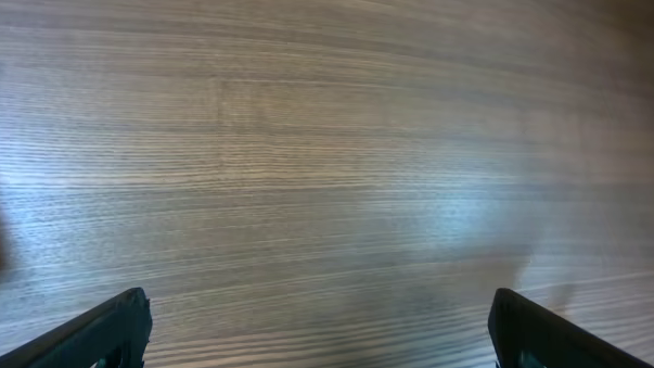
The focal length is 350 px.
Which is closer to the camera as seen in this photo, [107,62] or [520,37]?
[107,62]

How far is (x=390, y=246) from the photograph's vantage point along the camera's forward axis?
1.122 ft

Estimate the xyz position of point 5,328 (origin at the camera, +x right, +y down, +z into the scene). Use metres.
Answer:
(-0.215, 0.096, 0.232)

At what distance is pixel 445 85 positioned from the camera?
0.412 metres

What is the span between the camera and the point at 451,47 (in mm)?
429

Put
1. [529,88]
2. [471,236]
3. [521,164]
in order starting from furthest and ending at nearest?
[529,88] > [521,164] > [471,236]

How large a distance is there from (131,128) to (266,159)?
0.113 m

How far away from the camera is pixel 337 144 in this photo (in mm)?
346

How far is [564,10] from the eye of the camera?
52.8cm

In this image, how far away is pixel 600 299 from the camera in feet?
1.389

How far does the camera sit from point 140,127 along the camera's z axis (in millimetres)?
287

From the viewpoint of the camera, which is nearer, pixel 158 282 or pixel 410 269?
pixel 158 282

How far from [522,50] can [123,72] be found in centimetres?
48.0

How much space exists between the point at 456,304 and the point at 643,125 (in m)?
0.444

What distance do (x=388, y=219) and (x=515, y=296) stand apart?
0.861 feet

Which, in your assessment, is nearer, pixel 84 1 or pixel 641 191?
pixel 84 1

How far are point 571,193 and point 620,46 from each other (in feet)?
0.992

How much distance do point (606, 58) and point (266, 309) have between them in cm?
61.6

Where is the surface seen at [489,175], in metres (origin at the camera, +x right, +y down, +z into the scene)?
(0.187, -0.010, 0.405)

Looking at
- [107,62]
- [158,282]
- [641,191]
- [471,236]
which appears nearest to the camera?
[158,282]

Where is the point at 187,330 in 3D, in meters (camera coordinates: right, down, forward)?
(-0.107, 0.112, 0.268)

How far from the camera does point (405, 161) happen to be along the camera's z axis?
1.212 ft

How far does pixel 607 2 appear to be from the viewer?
1.876 feet
